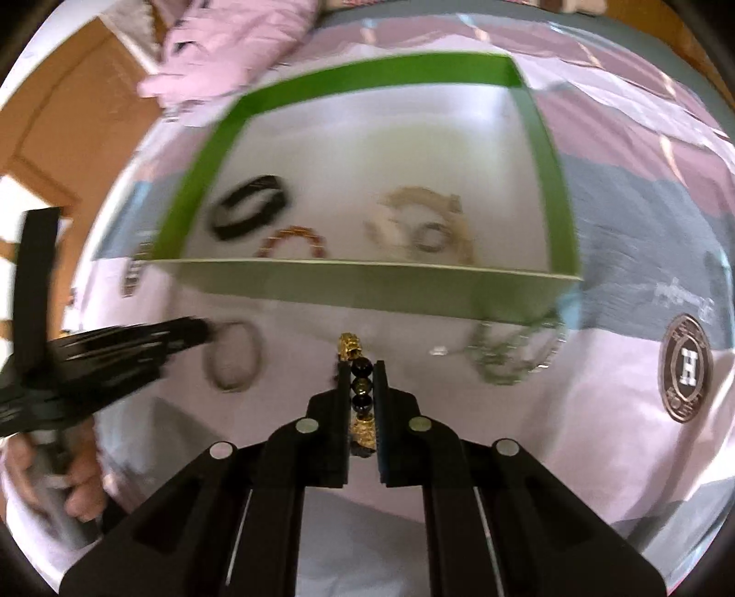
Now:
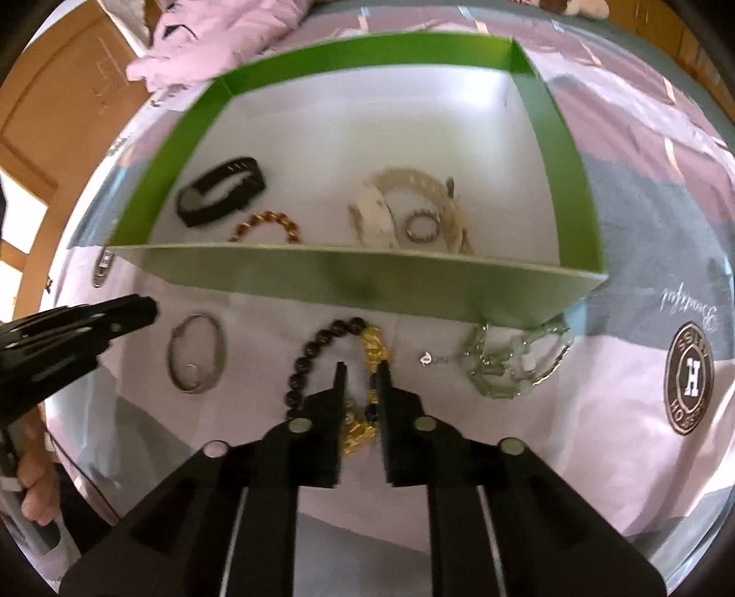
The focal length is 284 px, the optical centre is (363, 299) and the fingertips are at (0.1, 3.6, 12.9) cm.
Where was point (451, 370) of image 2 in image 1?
[459, 361]
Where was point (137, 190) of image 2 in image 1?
[168, 207]
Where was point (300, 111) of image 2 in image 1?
[318, 130]
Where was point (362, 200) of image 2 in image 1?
[377, 217]
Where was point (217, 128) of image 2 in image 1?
[241, 148]
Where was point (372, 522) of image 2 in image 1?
[391, 499]
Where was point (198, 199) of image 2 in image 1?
[226, 215]
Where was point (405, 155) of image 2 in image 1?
[416, 171]
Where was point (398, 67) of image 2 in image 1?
[406, 88]
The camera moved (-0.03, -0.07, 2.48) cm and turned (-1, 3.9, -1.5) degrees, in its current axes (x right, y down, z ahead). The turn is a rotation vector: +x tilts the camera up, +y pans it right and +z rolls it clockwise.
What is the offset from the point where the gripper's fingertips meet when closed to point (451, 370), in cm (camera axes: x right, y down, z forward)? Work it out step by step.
Same point in image 1: (459, 361)
Lens distortion: too large to triangulate
Estimated depth ≈ 13.6 cm
Right of the camera ≈ 4.5 cm
Down from the camera ≈ 3.6 cm
Offset = (right, down, depth) - fingertips = (4.5, 3.6, 13.6) - (0.1, 3.6, 12.9) = (4.4, 0.0, 0.7) cm
Between the fingers? maybe
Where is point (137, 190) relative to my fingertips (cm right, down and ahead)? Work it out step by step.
Same point in image 1: (168, 207)
Lens distortion: too large to triangulate
Estimated depth ≈ 15.1 cm
Right of the camera ≈ -17.1 cm
Down from the camera ≈ -8.2 cm
Offset = (right, down, depth) - fingertips = (-17.1, -8.2, 15.1) - (0.1, 3.6, 12.9) = (-17.2, -11.8, 2.2) cm
Between the fingers? no
